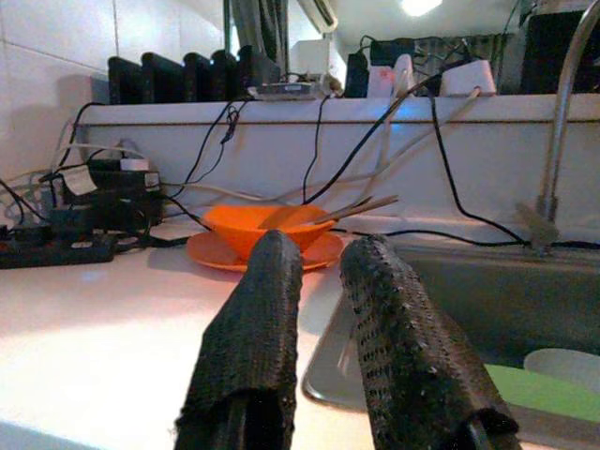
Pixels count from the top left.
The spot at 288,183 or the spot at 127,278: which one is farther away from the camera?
spot at 288,183
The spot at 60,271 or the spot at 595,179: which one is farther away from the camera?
spot at 595,179
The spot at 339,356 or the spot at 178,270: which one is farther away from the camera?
spot at 178,270
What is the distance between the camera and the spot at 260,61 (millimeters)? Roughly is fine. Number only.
727
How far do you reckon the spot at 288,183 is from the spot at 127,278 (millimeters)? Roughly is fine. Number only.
322
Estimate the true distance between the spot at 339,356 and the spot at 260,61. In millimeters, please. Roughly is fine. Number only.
619
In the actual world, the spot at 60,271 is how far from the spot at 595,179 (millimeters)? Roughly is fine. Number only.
750
